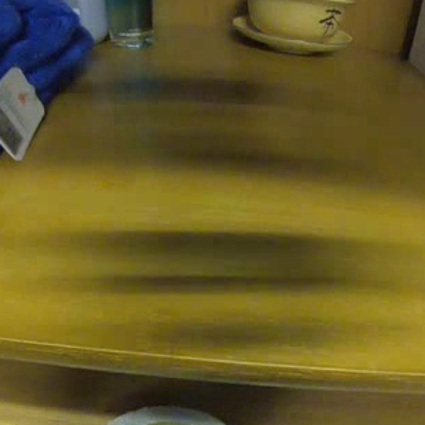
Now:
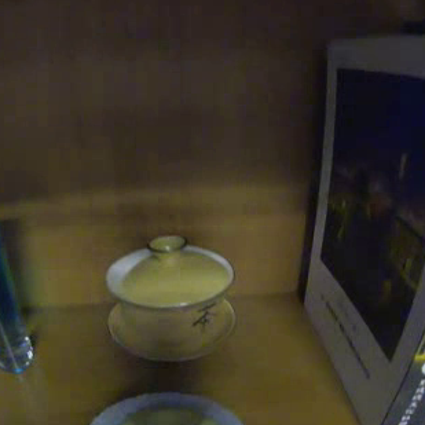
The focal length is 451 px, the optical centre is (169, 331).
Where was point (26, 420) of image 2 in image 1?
[151, 76]
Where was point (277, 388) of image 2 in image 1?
[394, 93]
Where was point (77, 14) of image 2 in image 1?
out of view
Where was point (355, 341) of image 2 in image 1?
out of view
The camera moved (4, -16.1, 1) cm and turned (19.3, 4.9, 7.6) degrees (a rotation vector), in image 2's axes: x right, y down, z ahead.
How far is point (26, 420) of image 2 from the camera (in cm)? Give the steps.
Same point in image 1: (151, 76)
Lens distortion: too large to triangulate
Depth by eye ≈ 28.4 cm
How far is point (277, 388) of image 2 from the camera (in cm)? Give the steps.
Same point in image 1: (394, 93)
Lens distortion: too large to triangulate
Depth by eye ≈ 30.0 cm
